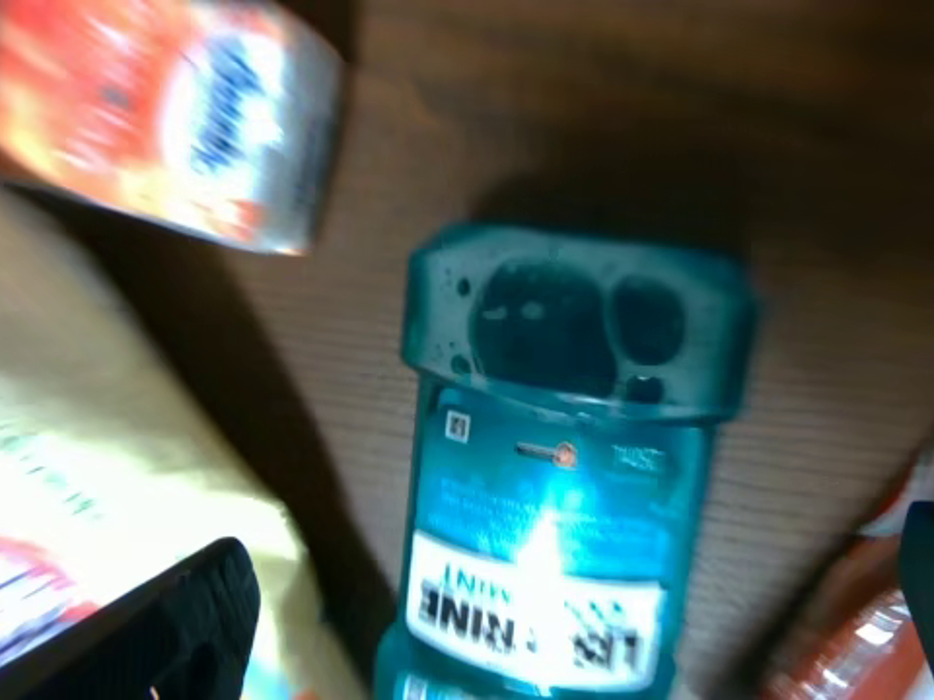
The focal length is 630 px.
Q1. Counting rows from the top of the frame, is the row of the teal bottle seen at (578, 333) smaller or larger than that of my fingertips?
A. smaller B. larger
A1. A

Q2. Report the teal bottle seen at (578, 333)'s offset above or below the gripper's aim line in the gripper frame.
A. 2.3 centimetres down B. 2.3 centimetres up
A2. B

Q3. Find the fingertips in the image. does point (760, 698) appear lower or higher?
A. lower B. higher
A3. A

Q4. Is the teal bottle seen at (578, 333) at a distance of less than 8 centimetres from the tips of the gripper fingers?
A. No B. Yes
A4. B

